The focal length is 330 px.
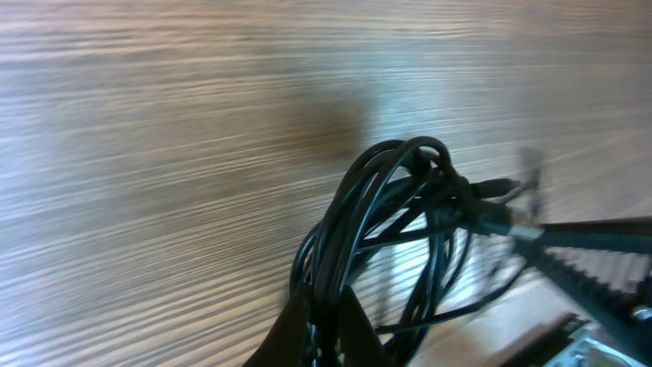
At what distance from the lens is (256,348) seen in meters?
0.22

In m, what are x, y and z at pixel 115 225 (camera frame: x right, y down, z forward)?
(-0.106, 0.021, 0.164)

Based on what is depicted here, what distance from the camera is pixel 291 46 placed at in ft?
0.62

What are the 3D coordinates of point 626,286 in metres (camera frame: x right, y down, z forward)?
(0.154, 0.053, 0.169)

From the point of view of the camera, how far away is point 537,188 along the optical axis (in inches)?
13.28

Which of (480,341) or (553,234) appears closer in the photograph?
(553,234)

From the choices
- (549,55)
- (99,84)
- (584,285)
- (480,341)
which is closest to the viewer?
(99,84)

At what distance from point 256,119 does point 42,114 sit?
9.6 cm

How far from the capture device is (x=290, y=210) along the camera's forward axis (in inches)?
8.23

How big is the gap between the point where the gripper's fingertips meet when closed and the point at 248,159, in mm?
115

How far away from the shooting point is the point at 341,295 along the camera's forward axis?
0.09 meters

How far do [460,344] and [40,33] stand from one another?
1.272 ft

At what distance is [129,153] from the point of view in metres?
0.16

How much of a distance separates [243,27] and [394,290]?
0.22m

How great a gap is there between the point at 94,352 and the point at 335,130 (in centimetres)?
18.1

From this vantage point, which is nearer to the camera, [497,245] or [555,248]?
[555,248]

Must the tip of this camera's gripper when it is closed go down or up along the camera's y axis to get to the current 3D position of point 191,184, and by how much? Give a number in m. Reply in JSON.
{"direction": "up", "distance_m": 0.034}

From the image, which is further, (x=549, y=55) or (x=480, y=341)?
(x=480, y=341)

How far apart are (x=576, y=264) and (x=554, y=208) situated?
0.707ft

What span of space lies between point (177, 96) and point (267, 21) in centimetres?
6.3

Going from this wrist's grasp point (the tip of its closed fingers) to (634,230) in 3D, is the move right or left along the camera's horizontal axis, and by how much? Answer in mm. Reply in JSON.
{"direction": "right", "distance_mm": 145}

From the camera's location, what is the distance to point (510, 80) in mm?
285

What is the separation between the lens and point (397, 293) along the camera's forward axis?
0.27m

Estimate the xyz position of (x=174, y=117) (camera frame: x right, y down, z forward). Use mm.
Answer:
(-77, -34, 168)

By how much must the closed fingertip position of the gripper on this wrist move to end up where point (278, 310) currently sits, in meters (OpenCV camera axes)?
(-0.031, 0.050, 0.124)

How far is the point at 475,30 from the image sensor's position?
0.26 meters

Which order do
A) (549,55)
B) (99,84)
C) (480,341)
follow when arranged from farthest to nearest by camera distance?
(480,341) > (549,55) > (99,84)
